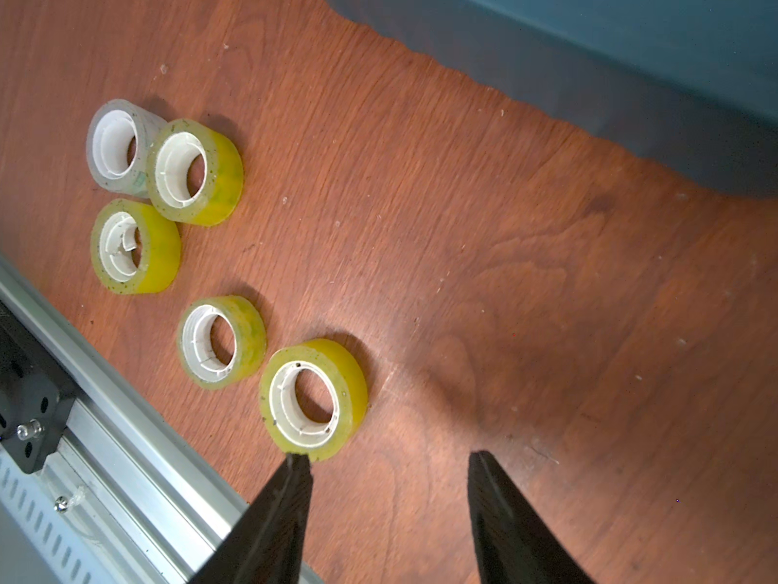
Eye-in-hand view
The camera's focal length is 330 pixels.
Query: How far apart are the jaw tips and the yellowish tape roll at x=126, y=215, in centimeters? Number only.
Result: 19.2
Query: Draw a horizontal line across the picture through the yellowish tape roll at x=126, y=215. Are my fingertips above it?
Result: no
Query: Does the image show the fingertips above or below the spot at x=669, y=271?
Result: below
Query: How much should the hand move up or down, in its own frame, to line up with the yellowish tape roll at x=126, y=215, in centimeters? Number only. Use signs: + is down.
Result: -4.1
